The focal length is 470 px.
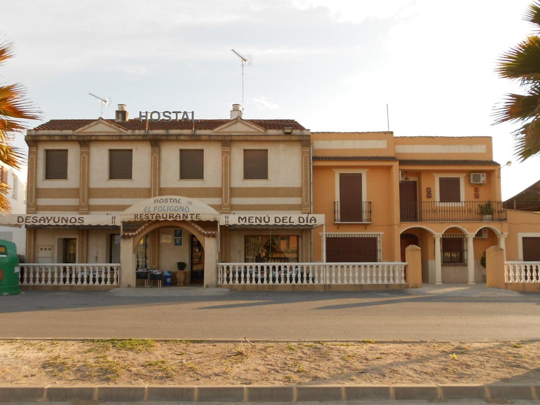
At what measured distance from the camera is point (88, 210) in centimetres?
1941

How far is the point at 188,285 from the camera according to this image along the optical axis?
18067mm

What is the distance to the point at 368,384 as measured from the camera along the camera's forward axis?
544cm

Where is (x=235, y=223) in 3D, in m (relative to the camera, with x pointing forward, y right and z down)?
(16.97, -1.23, 0.75)

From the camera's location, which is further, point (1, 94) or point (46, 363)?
point (1, 94)

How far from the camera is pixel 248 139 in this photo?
19.7 meters

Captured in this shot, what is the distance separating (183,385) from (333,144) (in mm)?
16999

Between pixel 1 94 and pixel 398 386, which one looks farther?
pixel 1 94

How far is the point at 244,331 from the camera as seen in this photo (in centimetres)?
888

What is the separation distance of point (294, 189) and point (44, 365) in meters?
14.2

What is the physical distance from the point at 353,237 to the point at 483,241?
20.4ft

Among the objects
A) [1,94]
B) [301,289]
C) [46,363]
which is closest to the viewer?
[46,363]

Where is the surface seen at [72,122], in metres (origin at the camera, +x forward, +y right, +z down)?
(22.13, -9.23, -3.73)

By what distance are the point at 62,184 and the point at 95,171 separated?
150 cm

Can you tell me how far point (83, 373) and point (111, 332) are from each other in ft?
9.77

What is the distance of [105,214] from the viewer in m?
17.8

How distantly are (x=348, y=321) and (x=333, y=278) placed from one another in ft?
20.5

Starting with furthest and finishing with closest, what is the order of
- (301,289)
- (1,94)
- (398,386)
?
1. (301,289)
2. (1,94)
3. (398,386)

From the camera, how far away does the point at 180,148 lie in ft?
64.8

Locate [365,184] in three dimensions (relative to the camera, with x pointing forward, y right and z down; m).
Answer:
(21.30, 4.29, -0.79)

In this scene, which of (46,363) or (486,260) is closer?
(46,363)

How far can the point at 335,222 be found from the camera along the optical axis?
2083 centimetres

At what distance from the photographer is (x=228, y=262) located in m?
19.1
